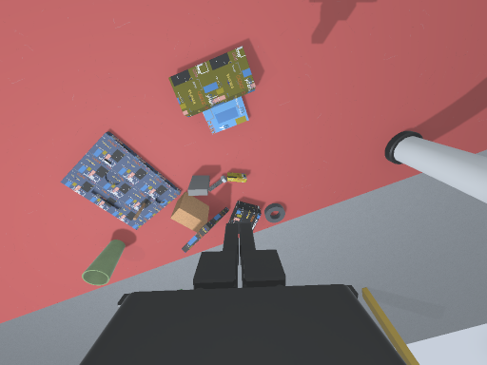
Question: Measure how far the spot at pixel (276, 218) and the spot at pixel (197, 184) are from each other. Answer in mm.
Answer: 270 mm.

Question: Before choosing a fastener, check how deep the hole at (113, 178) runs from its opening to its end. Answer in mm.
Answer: 5 mm.

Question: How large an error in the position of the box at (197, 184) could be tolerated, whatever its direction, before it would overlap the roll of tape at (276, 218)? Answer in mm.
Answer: 192 mm.

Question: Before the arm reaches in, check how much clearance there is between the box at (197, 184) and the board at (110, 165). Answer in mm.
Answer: 47 mm.

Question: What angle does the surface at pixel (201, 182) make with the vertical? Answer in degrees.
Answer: 0 degrees.

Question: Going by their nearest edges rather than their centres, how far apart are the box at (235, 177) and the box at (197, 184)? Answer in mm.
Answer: 47 mm.

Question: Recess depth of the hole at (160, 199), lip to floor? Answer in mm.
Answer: 10 mm.

